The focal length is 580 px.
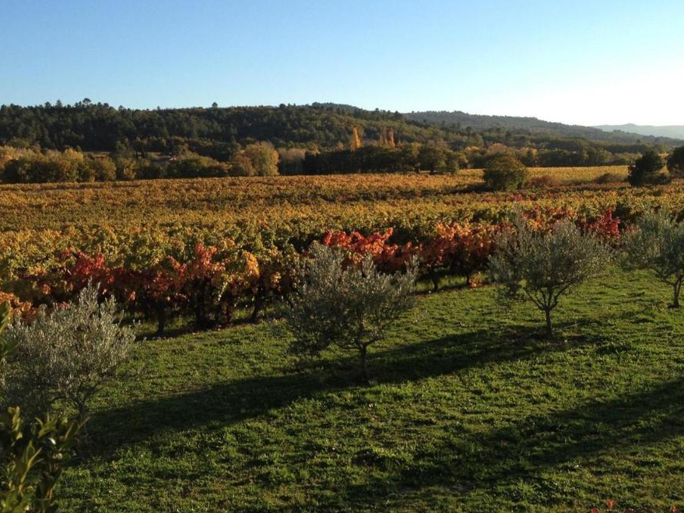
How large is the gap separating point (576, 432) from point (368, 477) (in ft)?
12.4

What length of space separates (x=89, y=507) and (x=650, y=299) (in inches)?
708

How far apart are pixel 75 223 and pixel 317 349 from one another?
1498 inches

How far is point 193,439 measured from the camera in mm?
10694

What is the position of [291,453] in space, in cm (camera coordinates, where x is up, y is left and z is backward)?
(-335, 86, -999)

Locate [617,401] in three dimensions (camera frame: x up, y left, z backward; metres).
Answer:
(-2.78, -5.31, -11.30)

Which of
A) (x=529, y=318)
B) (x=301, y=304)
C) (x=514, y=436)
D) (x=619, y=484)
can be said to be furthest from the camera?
(x=529, y=318)

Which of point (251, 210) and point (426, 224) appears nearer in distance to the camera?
point (426, 224)

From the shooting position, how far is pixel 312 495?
8.59 meters

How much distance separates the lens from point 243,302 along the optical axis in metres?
22.6

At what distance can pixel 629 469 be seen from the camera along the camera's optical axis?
8753 millimetres

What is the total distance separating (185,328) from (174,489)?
11684mm

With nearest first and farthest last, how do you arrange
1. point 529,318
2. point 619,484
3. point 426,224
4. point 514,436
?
1. point 619,484
2. point 514,436
3. point 529,318
4. point 426,224

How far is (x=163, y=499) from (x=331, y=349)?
24.4ft

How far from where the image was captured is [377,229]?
30199 millimetres

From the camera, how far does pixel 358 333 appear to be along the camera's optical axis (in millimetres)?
12778

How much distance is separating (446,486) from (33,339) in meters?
6.90

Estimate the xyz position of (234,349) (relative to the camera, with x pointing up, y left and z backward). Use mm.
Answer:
(-2636, 3072, -16623)

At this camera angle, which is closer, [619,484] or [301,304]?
[619,484]

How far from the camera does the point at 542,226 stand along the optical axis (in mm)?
27651

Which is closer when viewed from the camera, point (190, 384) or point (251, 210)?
point (190, 384)

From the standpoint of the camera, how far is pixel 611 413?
35.3 feet

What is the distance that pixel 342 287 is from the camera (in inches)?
496
